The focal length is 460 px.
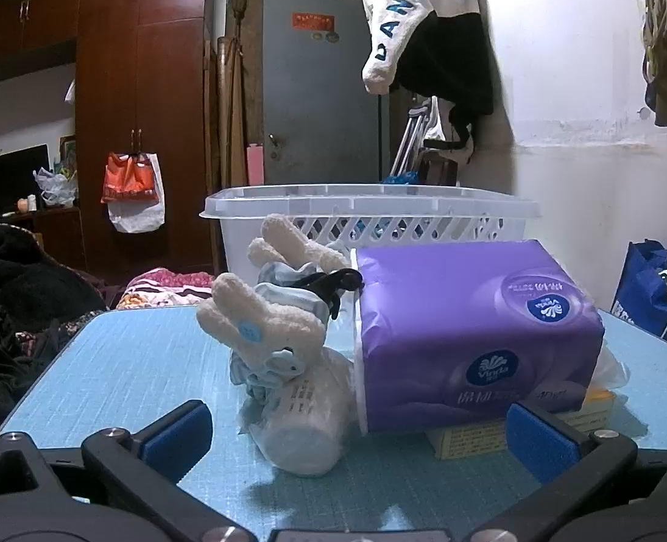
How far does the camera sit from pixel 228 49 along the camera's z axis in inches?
104.54

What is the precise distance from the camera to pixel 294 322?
0.714 feet

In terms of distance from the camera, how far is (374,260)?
0.836ft

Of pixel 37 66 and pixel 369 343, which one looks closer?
pixel 369 343

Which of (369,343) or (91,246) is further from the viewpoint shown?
(91,246)

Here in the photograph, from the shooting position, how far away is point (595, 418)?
24.4cm

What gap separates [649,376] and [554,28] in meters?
1.16

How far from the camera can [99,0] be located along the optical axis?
80.41 inches

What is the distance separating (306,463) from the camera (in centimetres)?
21.8

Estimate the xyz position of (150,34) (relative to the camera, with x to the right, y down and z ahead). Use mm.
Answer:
(-1039, -1344, 2170)

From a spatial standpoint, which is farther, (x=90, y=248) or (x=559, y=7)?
(x=90, y=248)

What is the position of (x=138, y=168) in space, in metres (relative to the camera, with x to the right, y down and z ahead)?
(-1.071, -0.570, 2.299)

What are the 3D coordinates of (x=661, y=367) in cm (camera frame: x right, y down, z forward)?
(29.7, 8.3, 32.8)

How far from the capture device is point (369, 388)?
0.678 ft

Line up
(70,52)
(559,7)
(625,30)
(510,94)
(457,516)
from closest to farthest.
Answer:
(457,516) → (625,30) → (559,7) → (510,94) → (70,52)

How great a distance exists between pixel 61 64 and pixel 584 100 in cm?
304.6

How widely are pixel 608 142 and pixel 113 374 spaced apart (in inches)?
44.18

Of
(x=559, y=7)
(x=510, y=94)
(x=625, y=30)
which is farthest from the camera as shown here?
(x=510, y=94)

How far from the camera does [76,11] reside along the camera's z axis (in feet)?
6.66

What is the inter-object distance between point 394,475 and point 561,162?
1.17 metres

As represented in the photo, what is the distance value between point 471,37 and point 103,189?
1.99 metres

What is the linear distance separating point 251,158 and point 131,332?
2.53 meters

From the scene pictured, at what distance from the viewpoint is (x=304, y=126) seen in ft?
9.08
